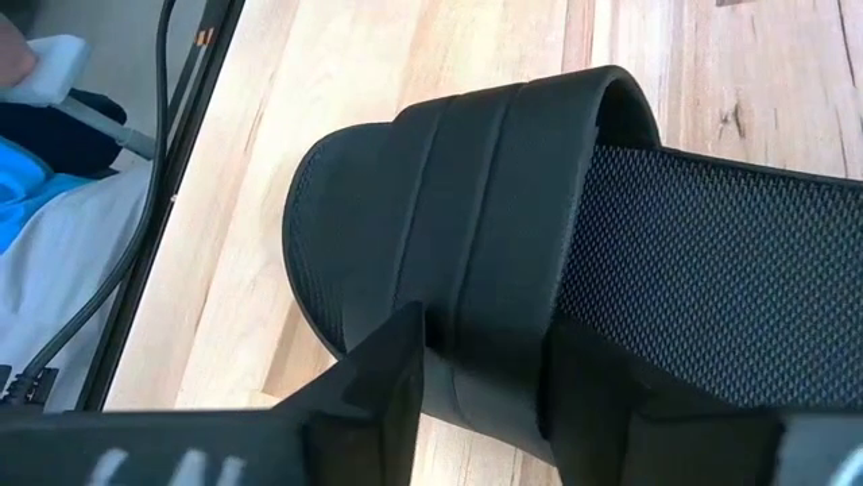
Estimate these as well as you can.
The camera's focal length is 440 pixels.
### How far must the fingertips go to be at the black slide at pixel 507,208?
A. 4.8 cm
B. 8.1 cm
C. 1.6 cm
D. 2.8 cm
D

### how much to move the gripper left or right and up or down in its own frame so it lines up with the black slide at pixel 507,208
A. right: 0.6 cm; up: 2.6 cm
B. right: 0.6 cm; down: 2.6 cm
A

